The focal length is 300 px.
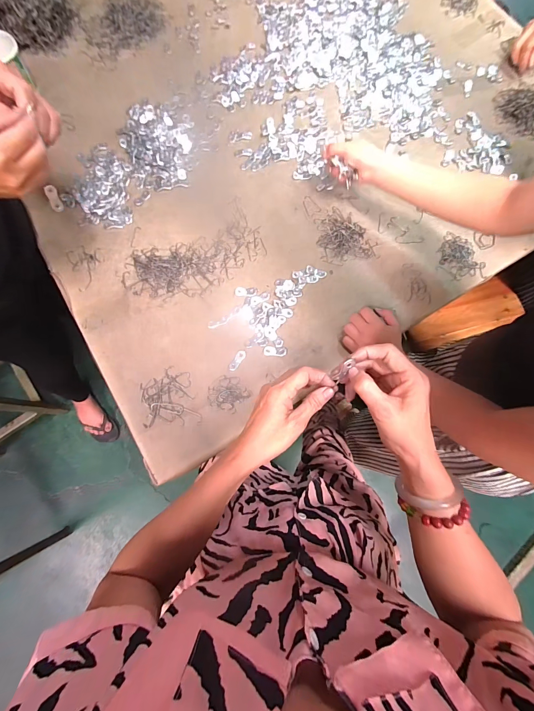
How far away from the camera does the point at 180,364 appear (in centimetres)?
49.7

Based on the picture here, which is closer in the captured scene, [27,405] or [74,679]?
[74,679]

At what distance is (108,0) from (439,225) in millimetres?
934

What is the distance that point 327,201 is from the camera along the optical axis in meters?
0.589

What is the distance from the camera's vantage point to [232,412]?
1.570 ft

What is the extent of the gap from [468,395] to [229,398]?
330mm

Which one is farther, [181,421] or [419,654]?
[181,421]

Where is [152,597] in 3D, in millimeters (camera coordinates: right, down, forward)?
(-109, 231, 285)

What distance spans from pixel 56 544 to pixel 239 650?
1215mm

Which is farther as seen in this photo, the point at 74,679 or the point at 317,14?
the point at 317,14

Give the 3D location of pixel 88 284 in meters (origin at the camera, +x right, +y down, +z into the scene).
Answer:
(-0.318, -0.126, 0.529)

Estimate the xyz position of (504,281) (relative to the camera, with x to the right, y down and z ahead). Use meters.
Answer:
(0.586, -0.183, 0.735)

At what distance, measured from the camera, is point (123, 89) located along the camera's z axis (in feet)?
2.122

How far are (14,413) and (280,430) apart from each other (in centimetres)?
146.4

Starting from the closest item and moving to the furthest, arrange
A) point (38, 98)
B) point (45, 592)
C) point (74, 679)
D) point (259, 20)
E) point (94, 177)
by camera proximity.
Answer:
point (74, 679) < point (38, 98) < point (94, 177) < point (259, 20) < point (45, 592)

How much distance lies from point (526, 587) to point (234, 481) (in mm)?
1516

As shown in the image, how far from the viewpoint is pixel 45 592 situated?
1.106m

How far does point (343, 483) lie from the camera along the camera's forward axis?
57.4 centimetres

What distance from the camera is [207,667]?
0.189 metres

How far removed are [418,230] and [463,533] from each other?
1.693ft

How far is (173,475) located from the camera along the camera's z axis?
17.81 inches

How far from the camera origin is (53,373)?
102.7cm

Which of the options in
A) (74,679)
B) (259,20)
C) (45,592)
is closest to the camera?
(74,679)
